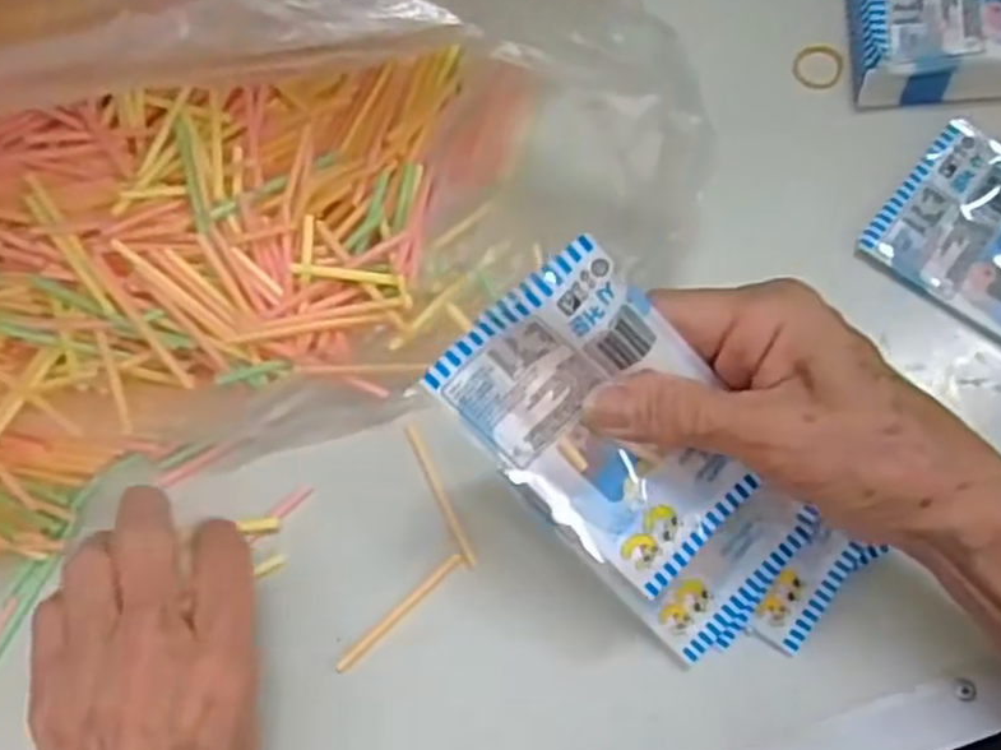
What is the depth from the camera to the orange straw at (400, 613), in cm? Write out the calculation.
Edges: (337, 671), (460, 555)
Physical size parallel to the image plane: about 6.6 cm
Size in the image = sqrt((460 - 337)^2 + (671 - 555)^2) = 169 px
Focal length: about 980 px
Distance from the camera = focal length * physical size / size in the image = 980 * 6.6 / 169 = 38.3 cm
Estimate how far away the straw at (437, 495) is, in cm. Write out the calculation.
Edges: (409, 424), (470, 566)
Physical size parallel to the image plane: about 6.1 cm
Size in the image = sqrt((470 - 409)^2 + (566 - 424)^2) = 155 px
Distance from the camera = focal length * physical size / size in the image = 980 * 6.1 / 155 = 38.6 cm
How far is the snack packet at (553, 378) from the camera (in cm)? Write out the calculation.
Edges: (499, 301), (713, 536)
Physical size parallel to the image plane: about 9.7 cm
Size in the image = sqrt((713 - 499)^2 + (536 - 301)^2) = 318 px
Distance from the camera = focal length * physical size / size in the image = 980 * 9.7 / 318 = 29.9 cm
